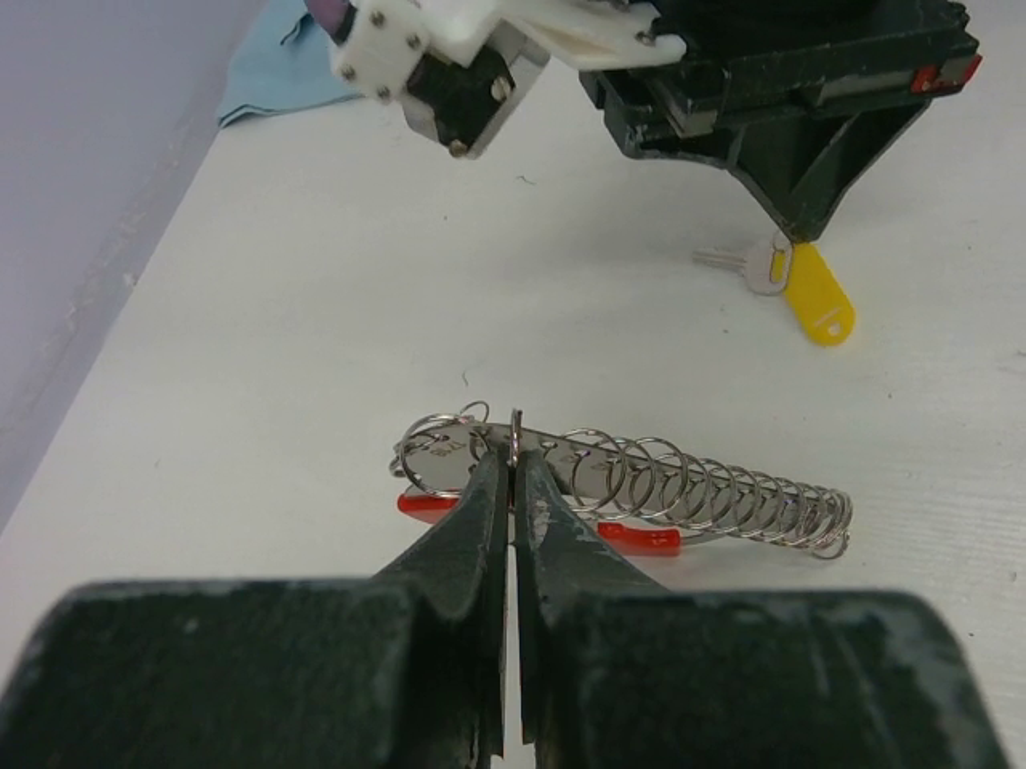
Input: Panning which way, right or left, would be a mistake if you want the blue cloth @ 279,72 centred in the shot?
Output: Right.
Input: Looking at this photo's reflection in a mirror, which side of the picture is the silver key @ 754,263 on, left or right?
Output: Left.
